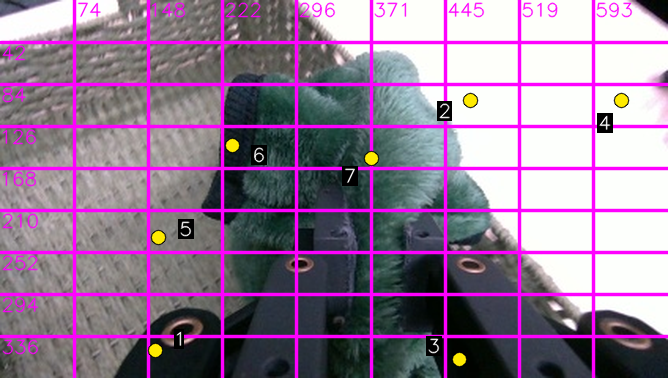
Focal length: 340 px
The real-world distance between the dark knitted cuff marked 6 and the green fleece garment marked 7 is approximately 0.058 m.
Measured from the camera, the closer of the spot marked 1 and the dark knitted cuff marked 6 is the spot marked 1.
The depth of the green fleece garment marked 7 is 0.094 m.
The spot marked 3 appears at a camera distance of 0.064 m.
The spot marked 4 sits 0.406 m from the camera.
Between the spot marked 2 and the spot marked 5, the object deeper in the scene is the spot marked 2.
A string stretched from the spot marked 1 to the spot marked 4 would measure 0.530 m.
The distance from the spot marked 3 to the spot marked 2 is 0.349 m.
